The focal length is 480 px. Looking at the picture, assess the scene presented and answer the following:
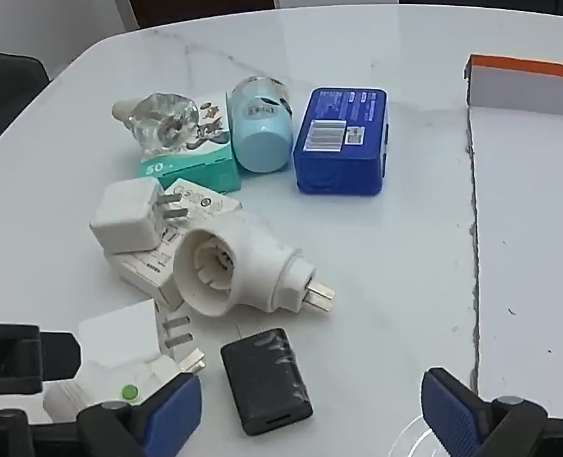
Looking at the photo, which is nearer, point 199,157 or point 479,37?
point 199,157

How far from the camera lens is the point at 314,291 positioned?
25.3cm

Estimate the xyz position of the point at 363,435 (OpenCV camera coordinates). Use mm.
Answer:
(39, 99, 215)

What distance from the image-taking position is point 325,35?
51.2 centimetres

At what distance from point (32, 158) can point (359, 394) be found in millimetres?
403

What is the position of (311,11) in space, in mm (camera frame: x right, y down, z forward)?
(34, -273, 566)

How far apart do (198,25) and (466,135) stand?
403 mm

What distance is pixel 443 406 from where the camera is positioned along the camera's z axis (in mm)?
113

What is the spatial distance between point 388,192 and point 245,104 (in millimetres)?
122

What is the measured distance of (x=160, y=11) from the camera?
7.665 feet

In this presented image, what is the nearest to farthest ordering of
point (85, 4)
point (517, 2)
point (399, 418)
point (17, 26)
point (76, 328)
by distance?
point (399, 418) → point (76, 328) → point (517, 2) → point (17, 26) → point (85, 4)

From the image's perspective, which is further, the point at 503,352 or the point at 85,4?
the point at 85,4

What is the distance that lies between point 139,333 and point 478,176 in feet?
0.80

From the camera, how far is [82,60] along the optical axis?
60.9 cm

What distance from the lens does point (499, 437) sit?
0.244 feet

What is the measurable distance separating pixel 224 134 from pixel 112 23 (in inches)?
92.06

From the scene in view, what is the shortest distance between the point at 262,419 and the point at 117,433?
0.478 ft

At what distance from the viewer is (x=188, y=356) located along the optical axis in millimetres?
259

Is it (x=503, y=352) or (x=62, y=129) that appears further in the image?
(x=62, y=129)

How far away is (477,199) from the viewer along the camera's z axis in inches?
11.92

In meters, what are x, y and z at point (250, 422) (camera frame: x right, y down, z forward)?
(-0.015, 0.090, 0.213)

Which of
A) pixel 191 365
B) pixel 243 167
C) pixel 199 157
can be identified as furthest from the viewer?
pixel 243 167

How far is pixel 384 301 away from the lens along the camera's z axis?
0.870ft
